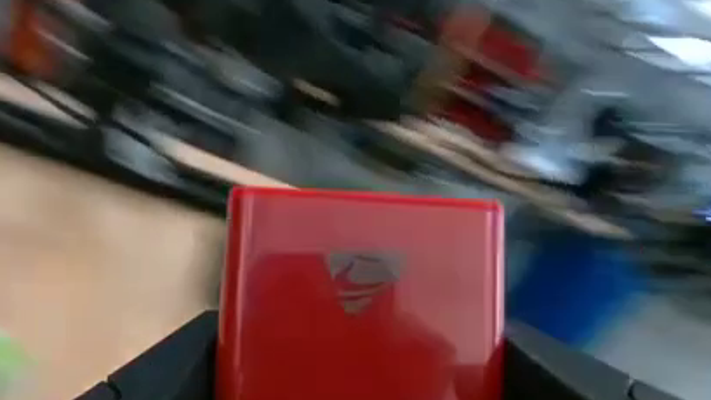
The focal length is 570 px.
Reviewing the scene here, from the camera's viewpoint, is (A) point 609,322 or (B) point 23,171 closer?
(B) point 23,171

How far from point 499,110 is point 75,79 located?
13.559 ft

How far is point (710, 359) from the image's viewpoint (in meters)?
4.533

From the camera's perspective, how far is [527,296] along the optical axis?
3.379m

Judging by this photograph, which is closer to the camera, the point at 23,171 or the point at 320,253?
the point at 320,253

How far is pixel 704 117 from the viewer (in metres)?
4.292

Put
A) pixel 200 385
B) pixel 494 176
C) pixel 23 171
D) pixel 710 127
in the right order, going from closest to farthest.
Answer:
pixel 200 385 → pixel 23 171 → pixel 494 176 → pixel 710 127

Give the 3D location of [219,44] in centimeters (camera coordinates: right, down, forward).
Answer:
(-9.3, -10.5, 37.8)

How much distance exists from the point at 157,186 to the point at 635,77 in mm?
4357

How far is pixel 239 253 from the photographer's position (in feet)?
0.274

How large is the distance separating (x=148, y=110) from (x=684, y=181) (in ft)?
15.152

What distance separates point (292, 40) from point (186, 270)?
0.804 feet

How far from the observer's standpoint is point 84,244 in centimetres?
46.3

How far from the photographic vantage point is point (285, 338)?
0.267 feet

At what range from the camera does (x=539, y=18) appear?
4.208m

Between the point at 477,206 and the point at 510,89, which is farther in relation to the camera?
the point at 510,89

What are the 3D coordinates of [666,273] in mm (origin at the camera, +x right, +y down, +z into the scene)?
(2359, 576, 4542)

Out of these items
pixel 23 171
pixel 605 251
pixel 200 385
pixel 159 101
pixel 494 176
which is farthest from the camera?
pixel 605 251

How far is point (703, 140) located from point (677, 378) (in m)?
1.694

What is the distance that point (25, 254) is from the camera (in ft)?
1.347

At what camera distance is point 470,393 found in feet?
0.274

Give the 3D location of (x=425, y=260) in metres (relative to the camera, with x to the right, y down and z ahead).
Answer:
(0.010, 0.009, 0.087)

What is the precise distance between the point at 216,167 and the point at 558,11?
13.082 ft
